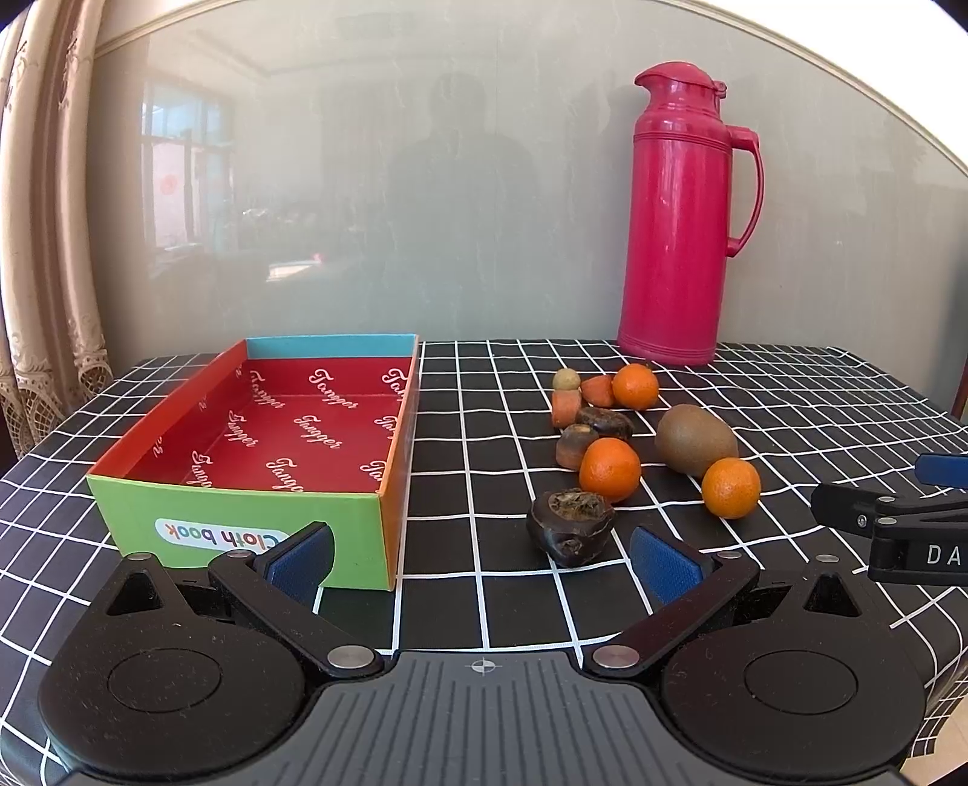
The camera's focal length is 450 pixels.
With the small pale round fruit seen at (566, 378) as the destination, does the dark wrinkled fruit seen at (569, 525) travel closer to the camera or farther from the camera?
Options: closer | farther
farther
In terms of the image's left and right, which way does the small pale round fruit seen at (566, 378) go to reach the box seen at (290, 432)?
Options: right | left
left
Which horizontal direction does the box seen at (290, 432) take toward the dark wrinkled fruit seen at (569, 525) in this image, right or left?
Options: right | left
right
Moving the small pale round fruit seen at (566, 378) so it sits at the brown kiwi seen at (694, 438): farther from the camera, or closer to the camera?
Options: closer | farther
closer
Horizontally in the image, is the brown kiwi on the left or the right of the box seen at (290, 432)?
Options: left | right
right
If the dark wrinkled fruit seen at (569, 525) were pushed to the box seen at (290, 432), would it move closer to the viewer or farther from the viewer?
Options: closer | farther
farther
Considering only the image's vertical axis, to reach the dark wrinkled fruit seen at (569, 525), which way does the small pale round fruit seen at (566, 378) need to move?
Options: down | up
down
